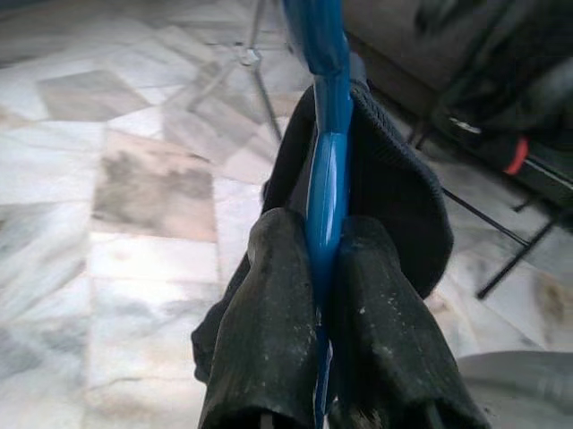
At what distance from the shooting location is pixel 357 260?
7.2 centimetres

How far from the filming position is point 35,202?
2.990ft

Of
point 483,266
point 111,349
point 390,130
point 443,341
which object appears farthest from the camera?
point 483,266

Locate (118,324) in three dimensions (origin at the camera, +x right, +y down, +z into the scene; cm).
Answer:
(-37.3, 23.8, 78.7)

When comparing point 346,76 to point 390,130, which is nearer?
point 346,76

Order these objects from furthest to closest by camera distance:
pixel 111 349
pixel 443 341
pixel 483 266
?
pixel 483 266, pixel 111 349, pixel 443 341

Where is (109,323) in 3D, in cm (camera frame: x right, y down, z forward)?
(-39.3, 23.3, 78.6)

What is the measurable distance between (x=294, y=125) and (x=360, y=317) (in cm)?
10.1

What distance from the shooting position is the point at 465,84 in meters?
0.84

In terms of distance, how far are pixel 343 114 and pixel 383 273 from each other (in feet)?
0.13

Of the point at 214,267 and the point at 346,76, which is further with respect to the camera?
the point at 214,267

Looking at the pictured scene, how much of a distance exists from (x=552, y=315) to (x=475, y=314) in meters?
0.26

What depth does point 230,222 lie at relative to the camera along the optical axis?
99.4 cm

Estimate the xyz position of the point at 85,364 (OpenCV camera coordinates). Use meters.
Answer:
(-0.416, 0.302, 0.732)

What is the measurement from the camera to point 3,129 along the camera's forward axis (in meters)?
1.02

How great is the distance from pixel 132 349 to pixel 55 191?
0.48 m

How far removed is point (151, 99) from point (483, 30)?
0.99 m

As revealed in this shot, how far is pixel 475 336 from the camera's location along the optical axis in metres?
0.94

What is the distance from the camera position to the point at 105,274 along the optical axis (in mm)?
843

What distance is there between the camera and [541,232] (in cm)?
89.9

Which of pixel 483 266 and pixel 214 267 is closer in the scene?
pixel 214 267

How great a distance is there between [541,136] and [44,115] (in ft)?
4.37

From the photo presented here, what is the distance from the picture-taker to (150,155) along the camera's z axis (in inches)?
42.20
